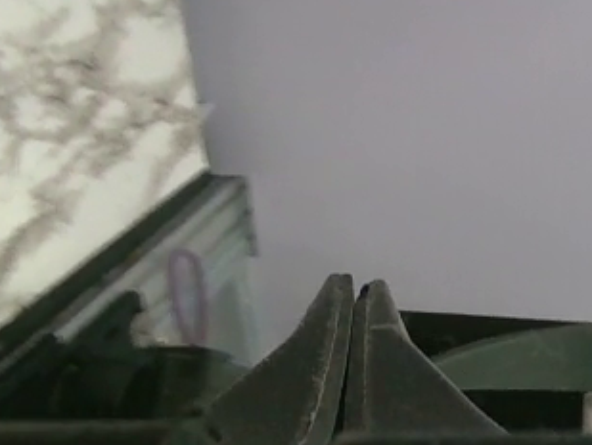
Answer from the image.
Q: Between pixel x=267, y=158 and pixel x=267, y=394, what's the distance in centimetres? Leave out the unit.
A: 69
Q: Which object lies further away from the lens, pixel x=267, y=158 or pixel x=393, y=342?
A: pixel x=267, y=158
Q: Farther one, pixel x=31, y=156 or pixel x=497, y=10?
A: pixel x=497, y=10
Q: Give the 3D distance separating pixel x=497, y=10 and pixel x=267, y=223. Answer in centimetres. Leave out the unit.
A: 32
